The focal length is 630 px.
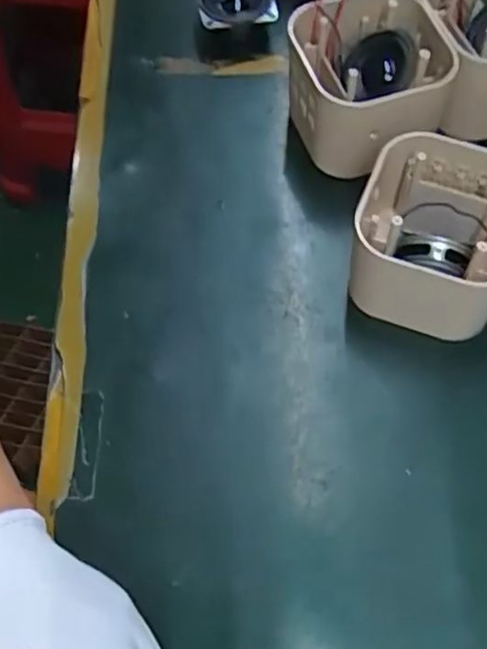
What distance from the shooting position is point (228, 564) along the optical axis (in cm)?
30.7

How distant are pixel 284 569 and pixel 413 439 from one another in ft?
0.325

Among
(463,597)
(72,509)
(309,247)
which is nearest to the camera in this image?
(463,597)

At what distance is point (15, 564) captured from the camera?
256 mm

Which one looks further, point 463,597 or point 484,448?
point 484,448

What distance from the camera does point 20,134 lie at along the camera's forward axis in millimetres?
1163

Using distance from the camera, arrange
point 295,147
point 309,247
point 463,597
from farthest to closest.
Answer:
point 295,147, point 309,247, point 463,597

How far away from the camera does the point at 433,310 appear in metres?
0.343

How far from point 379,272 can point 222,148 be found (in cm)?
15.9

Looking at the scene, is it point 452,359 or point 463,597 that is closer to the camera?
point 463,597

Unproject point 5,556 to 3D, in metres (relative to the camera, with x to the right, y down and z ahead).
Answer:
(-0.098, 0.096, 0.257)

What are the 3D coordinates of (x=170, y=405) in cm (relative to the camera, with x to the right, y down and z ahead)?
(-4.0, 4.6, 35.3)

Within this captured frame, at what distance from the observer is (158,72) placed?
0.484 metres

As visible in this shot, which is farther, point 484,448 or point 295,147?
point 295,147

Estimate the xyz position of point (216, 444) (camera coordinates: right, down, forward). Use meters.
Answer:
(-0.014, 0.066, 0.340)

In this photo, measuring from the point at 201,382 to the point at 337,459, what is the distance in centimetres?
8.8

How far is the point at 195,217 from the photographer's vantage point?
41.8 centimetres

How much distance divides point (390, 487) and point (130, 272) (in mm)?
202

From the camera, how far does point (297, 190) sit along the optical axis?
43.1 cm

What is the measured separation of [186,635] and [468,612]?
141mm

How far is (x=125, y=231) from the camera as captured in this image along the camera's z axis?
41.7 centimetres

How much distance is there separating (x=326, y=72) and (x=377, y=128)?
0.066 meters

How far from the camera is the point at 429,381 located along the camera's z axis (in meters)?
0.355
